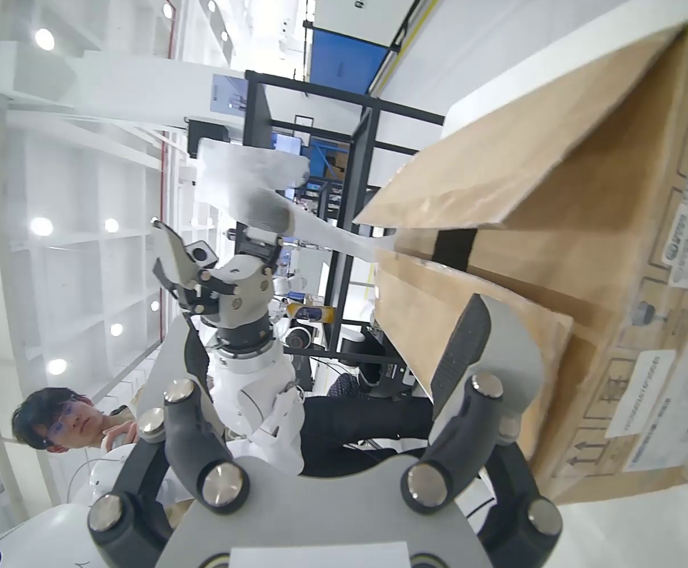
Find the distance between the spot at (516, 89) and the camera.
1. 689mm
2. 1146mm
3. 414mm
3
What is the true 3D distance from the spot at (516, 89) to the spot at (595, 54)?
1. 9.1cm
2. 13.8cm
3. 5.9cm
2
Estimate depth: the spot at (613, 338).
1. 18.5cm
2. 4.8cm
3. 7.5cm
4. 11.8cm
4
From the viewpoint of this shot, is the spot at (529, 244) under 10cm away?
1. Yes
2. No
2
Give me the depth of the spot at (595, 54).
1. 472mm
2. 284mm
2
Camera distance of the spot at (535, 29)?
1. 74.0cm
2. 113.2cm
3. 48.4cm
2
